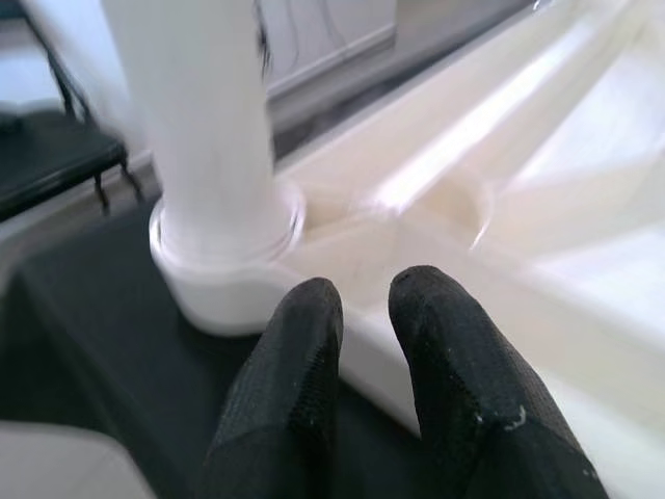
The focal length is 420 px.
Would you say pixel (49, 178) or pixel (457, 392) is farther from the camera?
Pixel (49, 178).

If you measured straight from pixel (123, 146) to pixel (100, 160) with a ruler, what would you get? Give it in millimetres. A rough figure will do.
About 57 millimetres.

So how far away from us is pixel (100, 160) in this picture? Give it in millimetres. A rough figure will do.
About 896 millimetres.

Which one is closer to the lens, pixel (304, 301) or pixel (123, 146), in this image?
Pixel (304, 301).

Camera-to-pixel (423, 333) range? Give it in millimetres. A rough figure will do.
About 74 millimetres.

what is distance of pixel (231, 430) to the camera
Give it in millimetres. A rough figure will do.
About 60 millimetres.

